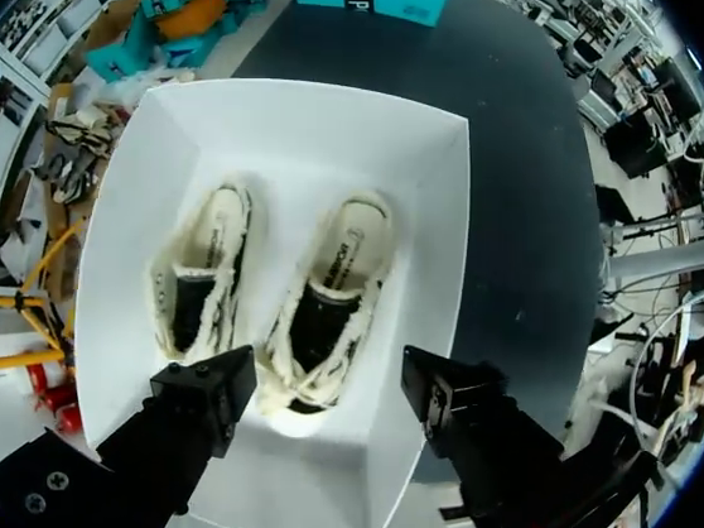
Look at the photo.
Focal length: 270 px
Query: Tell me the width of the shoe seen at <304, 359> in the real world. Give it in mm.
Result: I'd say 66 millimeters.
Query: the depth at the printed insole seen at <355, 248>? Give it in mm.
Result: Looks like 263 millimeters.
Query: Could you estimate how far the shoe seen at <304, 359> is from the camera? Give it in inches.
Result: Looks like 8.7 inches.
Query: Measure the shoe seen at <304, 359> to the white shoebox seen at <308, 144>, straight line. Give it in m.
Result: Roughly 0.214 meters.
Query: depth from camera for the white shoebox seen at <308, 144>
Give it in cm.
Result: 26.5 centimeters, roughly.
